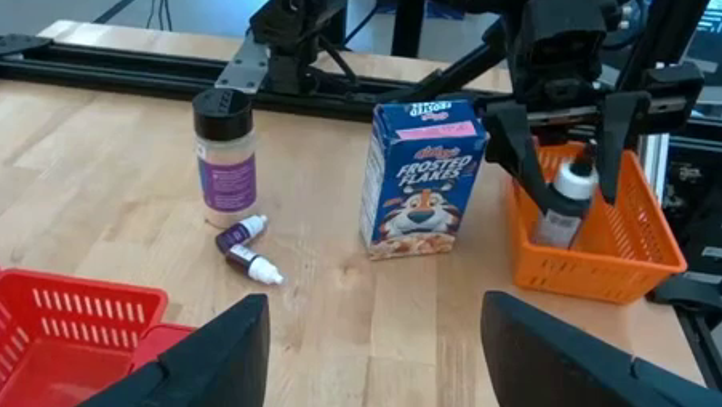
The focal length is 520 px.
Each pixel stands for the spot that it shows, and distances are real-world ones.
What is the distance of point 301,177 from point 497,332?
1.371ft

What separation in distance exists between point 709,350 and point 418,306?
0.705 ft

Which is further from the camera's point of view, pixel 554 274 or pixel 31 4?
pixel 31 4

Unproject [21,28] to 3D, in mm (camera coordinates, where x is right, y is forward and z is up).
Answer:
(-1756, 2565, 908)

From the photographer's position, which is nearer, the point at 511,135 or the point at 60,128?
the point at 511,135

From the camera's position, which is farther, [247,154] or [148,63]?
[148,63]

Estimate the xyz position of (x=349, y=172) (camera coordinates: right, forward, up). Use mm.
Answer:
(-12, 519, 31)

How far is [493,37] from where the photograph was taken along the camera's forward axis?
50.1 cm

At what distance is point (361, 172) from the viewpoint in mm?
521

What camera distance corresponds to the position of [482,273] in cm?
43.2

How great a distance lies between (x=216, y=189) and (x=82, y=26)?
18.91 inches

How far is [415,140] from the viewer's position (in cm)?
35.7

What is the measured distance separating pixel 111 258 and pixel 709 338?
467 millimetres

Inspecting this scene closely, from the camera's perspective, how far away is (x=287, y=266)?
416mm

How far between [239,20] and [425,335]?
106.28 inches

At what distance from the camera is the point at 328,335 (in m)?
0.369

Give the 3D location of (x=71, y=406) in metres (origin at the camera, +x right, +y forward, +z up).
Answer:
(-0.180, 0.304, -0.126)

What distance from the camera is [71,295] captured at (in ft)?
1.026

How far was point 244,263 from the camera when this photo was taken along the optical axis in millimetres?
395

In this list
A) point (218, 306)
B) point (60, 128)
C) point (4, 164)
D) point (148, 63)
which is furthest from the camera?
point (148, 63)

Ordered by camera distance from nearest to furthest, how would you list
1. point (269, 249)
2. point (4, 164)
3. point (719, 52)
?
point (269, 249) < point (4, 164) < point (719, 52)

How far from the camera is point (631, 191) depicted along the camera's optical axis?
0.467 meters

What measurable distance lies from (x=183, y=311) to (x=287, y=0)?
1.066 feet
